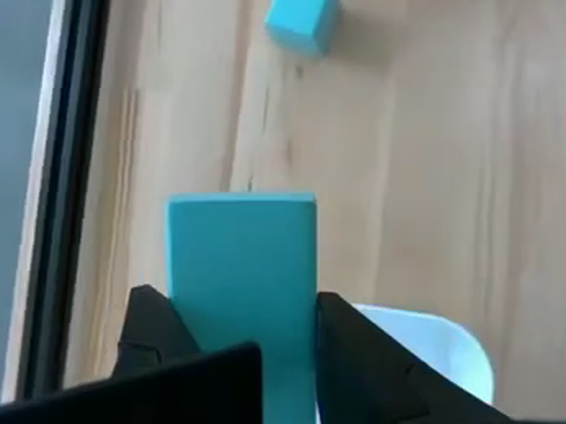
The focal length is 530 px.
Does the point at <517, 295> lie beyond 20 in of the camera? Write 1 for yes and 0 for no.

0

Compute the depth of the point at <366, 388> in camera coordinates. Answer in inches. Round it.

3 in

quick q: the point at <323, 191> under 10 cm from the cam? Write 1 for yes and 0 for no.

0

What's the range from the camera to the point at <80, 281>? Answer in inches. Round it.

13 in

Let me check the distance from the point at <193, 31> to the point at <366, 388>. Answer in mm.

288 mm

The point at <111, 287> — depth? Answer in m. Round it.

0.32 m

